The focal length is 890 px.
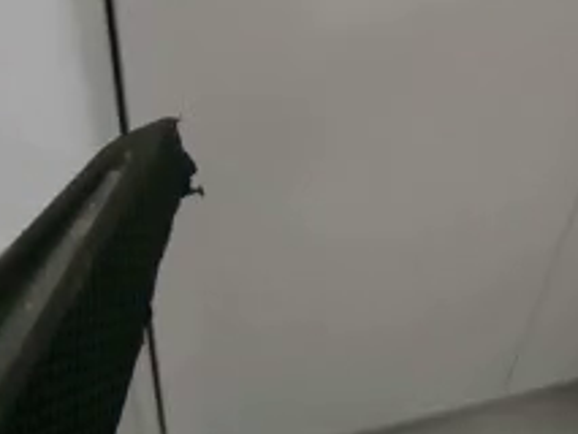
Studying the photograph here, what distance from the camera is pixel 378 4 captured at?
0.31m

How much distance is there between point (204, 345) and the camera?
43.6cm

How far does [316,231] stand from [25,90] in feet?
0.92

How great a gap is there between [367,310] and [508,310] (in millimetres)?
100

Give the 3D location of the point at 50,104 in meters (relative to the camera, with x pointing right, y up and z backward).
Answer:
(-0.151, 0.074, -0.610)

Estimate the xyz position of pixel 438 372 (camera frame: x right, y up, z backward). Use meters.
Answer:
(0.092, -0.095, -0.538)

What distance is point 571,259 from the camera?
0.48 metres

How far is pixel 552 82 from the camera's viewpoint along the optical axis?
370 mm

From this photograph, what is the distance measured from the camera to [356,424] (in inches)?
21.85

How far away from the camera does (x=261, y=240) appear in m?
0.39

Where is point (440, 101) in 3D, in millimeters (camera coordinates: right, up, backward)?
(62, 48, -358)

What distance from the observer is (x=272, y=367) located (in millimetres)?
472

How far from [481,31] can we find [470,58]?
0.01m

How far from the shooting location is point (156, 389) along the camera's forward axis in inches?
17.95

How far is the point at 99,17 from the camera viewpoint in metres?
0.29

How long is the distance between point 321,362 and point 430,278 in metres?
0.08
